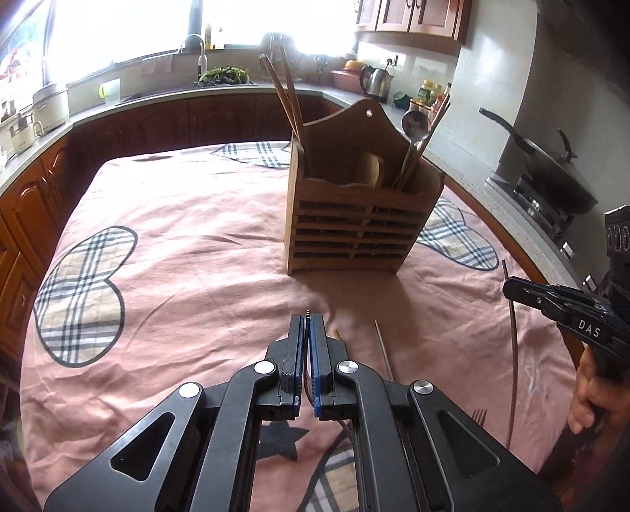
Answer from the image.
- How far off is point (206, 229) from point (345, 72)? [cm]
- 164.1cm
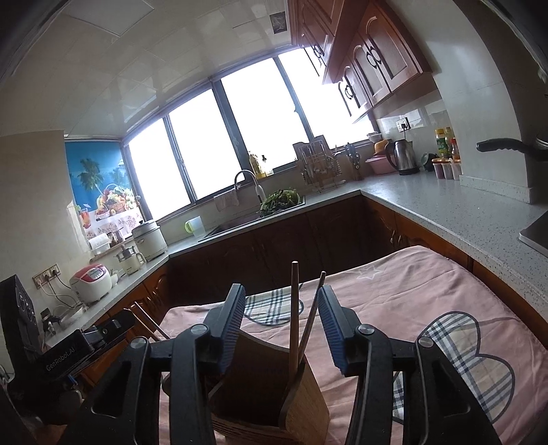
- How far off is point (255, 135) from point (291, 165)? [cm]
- 46.9cm
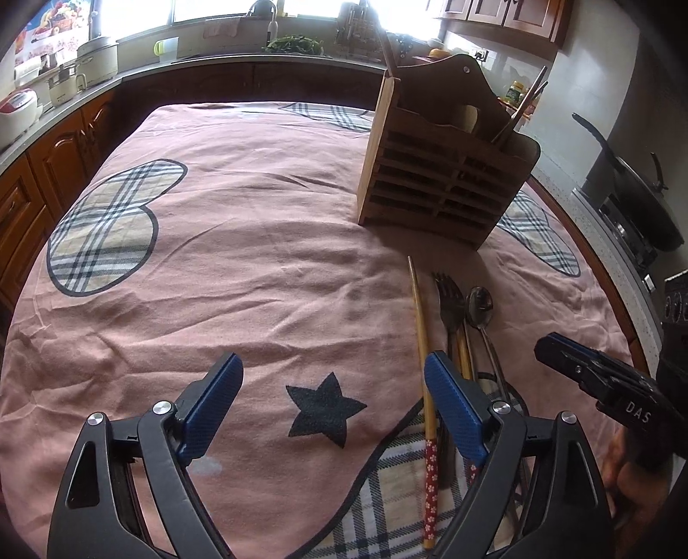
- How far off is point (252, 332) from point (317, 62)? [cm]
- 127.8cm
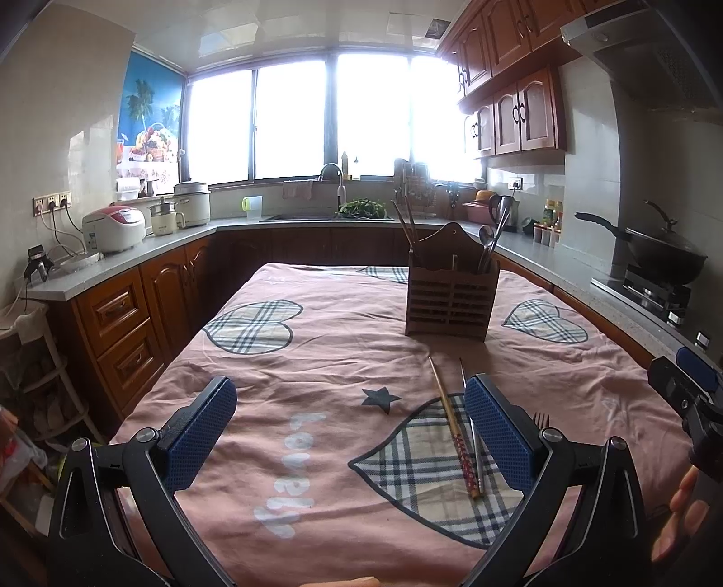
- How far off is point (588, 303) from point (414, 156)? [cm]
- 194.3cm
